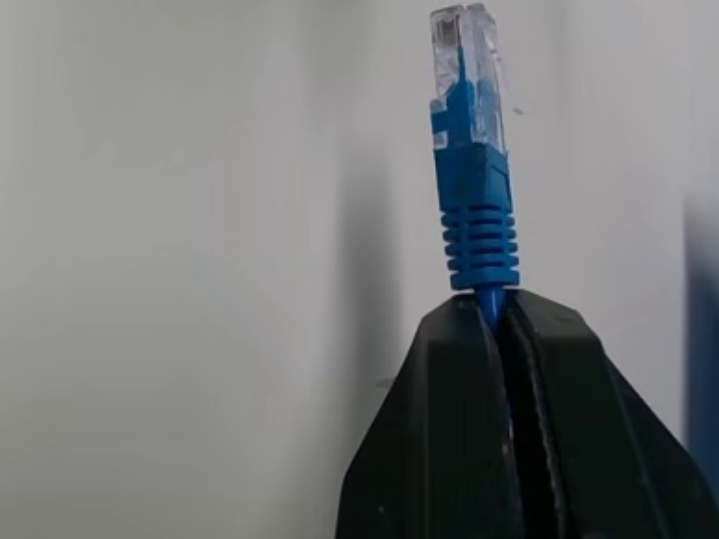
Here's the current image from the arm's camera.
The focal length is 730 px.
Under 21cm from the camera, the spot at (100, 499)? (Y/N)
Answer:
Y
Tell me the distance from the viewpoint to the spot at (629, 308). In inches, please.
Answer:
7.0in
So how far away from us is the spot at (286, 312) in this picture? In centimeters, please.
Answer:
13.1cm
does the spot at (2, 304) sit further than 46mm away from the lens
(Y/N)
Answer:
Y
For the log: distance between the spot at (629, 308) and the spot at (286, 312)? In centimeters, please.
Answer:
9.2cm
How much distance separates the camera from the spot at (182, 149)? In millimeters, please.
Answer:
130mm
